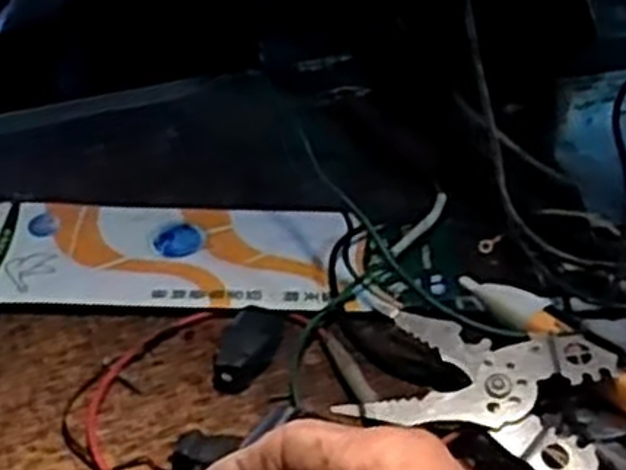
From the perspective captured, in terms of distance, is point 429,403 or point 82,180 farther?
point 82,180

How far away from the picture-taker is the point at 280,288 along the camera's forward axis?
0.488 metres

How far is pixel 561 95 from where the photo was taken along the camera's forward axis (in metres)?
0.596

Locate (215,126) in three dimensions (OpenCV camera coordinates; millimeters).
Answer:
(-62, -69, 625)

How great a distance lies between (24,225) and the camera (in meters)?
0.538

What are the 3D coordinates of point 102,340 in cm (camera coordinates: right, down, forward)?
(-10.0, 5.0, 46.9)

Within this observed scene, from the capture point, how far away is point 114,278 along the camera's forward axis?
49.8cm

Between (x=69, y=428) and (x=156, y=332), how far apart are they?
66 mm

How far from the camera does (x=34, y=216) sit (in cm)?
54.3

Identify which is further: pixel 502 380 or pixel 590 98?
pixel 590 98

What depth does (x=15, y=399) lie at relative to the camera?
438 mm

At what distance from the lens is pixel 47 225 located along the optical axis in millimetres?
538

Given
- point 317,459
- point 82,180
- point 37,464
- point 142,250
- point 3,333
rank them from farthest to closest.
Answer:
point 82,180 → point 142,250 → point 3,333 → point 37,464 → point 317,459

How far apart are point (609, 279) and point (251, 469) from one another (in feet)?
0.738

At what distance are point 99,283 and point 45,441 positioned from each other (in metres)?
0.099

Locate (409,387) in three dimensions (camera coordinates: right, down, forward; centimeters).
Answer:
(4.3, 6.7, 44.1)

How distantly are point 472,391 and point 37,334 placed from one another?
206 millimetres

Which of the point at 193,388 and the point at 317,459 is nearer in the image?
the point at 317,459

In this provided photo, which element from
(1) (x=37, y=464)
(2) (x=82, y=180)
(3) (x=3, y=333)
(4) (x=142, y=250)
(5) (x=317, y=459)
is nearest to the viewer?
(5) (x=317, y=459)

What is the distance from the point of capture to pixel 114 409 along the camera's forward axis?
432 millimetres

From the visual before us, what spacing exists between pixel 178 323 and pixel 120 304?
33 millimetres

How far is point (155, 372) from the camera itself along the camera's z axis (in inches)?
17.77

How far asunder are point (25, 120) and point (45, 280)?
20.4cm
